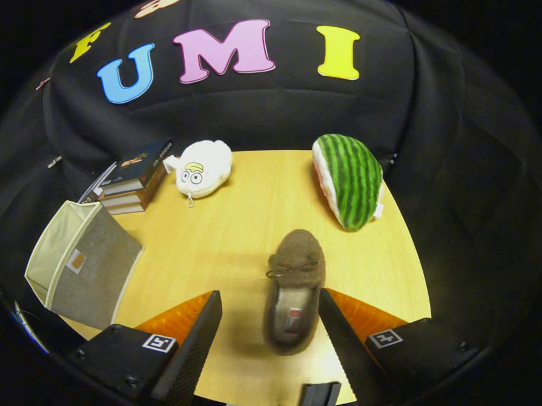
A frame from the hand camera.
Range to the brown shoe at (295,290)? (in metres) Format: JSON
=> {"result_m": 0.243}
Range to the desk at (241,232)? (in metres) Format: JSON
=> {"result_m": 0.427}
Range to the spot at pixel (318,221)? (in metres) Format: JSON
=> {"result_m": 0.428}
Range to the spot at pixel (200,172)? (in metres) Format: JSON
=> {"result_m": 0.481}
